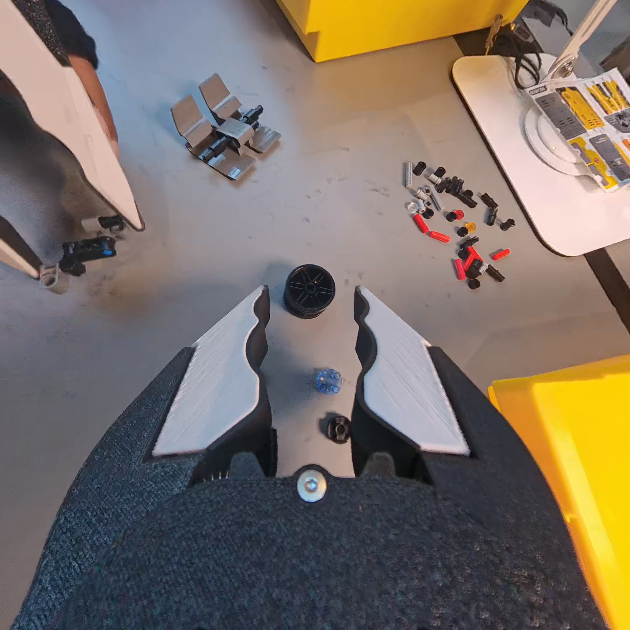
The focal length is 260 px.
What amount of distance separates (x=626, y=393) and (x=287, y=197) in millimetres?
297

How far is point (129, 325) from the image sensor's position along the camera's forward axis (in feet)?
0.503

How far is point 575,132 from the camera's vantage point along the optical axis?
0.843ft

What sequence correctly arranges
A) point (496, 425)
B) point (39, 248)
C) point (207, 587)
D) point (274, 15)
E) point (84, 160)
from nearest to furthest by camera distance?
point (207, 587)
point (496, 425)
point (84, 160)
point (39, 248)
point (274, 15)

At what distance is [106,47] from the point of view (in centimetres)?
19.6

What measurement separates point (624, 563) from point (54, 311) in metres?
0.382

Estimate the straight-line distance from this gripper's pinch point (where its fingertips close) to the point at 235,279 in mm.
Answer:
56

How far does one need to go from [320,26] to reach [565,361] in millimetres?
319

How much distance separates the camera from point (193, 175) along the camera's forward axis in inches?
7.26

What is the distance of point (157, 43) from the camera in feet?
0.677

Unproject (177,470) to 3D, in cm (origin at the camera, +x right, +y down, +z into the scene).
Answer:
(-3.0, 3.4, 5.8)

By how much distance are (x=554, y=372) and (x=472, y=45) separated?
0.354m

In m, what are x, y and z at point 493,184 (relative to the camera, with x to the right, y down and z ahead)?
(0.159, -0.117, 0.236)

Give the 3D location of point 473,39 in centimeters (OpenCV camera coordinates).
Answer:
(17.0, -29.6, 28.4)

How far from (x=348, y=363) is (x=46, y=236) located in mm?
198

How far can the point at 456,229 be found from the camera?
0.216 m

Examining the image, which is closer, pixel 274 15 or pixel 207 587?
pixel 207 587

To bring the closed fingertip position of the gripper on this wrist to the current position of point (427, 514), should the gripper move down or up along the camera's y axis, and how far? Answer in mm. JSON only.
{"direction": "down", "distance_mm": 51}

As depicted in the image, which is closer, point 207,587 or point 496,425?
point 207,587

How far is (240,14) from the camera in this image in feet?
0.755

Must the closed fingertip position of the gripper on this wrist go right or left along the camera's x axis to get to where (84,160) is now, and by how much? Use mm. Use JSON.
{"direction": "left", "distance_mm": 103}

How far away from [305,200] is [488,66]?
262 millimetres

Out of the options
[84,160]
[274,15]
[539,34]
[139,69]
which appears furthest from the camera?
[539,34]

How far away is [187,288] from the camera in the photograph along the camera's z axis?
16.5 cm

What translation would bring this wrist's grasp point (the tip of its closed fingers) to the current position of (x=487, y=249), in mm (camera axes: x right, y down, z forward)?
(141, -39, 64)

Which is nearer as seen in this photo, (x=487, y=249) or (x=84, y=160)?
(x=84, y=160)

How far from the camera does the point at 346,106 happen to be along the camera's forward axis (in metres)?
0.227
